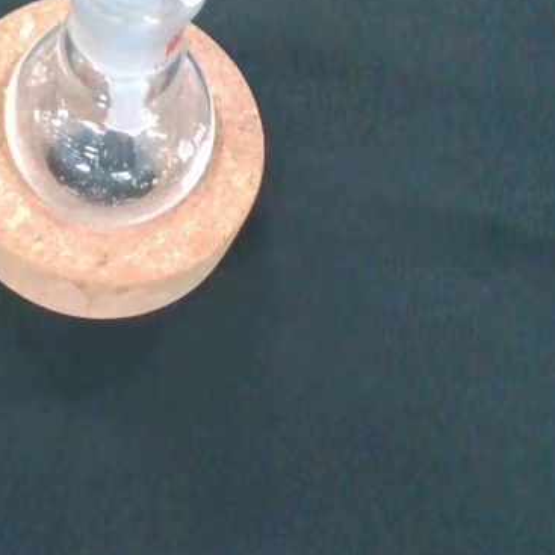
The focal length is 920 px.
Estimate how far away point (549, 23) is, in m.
0.298
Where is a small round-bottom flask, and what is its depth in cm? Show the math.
Position in the image: (109, 120)
Edges: (8, 95), (209, 95)
Size in the image = 209 − 8 = 201 px
Physical size ≈ 4.7 cm
Depth = focal length × physical size / size in the image = 920 × 4.7 / 201 = 21.5 cm
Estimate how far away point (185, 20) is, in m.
0.178
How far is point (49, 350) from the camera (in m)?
0.237
